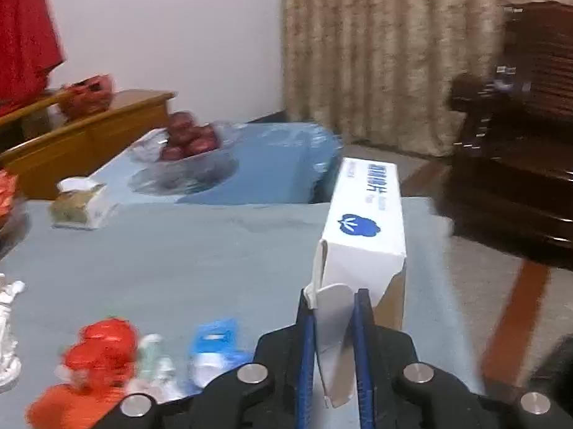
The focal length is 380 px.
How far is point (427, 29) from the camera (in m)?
2.064
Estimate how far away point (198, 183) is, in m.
0.801
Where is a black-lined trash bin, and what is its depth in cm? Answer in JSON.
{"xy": [569, 375], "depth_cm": 32.0}
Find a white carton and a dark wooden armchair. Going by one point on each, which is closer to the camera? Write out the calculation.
White carton: pixel (367, 227), depth ≈ 13.5 cm
Dark wooden armchair: pixel (557, 146), depth ≈ 147.0 cm
Depths: 13.5 < 147.0
Closer: white carton
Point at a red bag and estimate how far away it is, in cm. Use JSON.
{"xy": [103, 354], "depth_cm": 27.2}
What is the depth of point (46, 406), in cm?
25.1
